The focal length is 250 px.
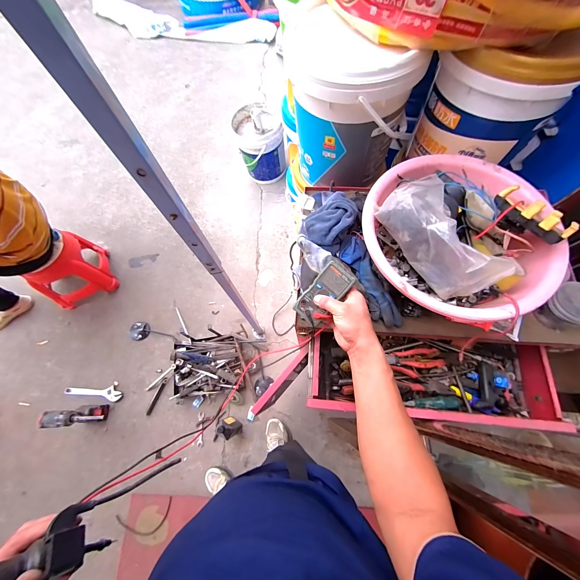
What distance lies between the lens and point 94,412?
1068mm

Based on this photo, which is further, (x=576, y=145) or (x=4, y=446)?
(x=4, y=446)

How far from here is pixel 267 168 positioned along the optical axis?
1.446 metres

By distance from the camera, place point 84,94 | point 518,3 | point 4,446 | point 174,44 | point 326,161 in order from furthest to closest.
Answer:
point 174,44 → point 4,446 → point 326,161 → point 518,3 → point 84,94

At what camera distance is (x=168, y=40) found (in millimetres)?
1706

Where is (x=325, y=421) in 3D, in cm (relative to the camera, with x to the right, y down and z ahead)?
(16.0, 58.6, 112.3)

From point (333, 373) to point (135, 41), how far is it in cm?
242.1

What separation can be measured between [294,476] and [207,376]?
2.898ft

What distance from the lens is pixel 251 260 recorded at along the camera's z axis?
1445 millimetres

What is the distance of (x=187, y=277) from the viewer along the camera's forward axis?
4.635 feet

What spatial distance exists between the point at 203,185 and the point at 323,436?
1.550m

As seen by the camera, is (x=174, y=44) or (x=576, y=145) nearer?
(x=576, y=145)

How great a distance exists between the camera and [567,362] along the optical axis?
3.330 feet

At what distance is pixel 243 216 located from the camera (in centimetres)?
153.4

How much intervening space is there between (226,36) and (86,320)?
6.764 ft

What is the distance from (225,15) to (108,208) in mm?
1534

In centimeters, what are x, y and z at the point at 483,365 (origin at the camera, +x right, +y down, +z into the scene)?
(45.7, 17.9, 59.3)

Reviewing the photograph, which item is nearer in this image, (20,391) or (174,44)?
(20,391)

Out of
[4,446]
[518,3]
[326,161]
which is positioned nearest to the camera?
[518,3]

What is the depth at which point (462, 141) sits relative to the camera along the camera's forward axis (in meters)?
0.573

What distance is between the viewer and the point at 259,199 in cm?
155.2

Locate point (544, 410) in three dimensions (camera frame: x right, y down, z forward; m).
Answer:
(0.546, 0.258, 0.538)

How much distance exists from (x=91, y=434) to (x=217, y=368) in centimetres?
60.3
